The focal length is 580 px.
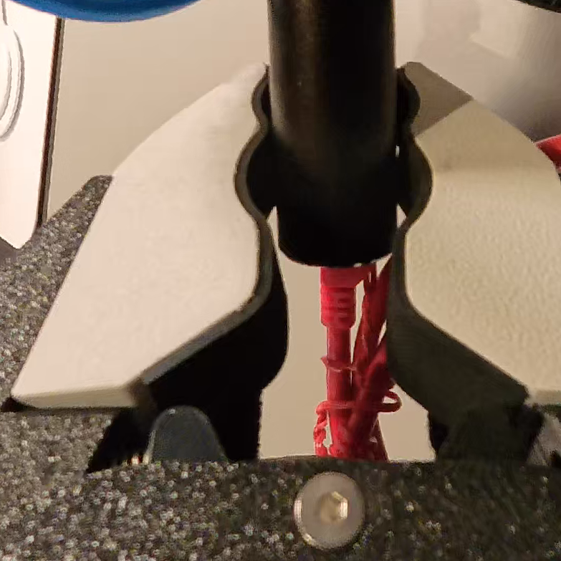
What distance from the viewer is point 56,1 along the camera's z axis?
85mm

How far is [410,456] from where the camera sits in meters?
0.210

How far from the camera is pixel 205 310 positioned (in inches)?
3.00

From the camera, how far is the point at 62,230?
88 mm

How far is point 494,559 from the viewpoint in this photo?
0.054 m

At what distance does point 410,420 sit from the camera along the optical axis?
20.8 centimetres

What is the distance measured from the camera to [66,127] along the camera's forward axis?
37.5 centimetres

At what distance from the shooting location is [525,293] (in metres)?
0.075
